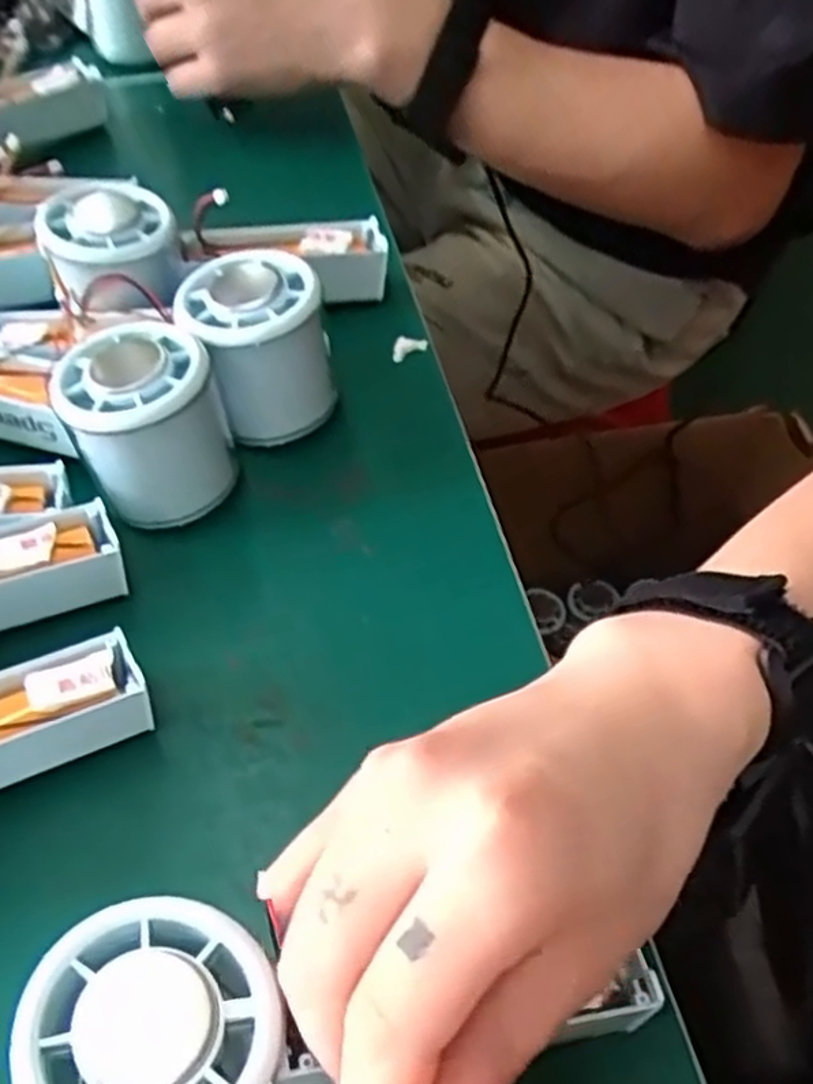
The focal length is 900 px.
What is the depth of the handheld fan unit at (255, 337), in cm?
37.0
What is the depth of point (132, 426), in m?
0.316
